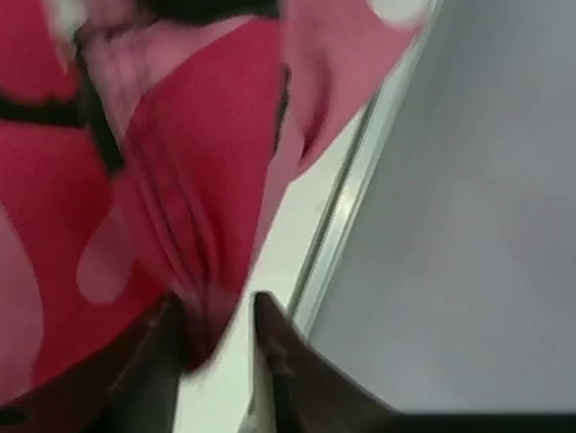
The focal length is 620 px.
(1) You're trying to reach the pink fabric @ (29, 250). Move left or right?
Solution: left
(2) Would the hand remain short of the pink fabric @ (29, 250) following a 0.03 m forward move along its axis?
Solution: yes
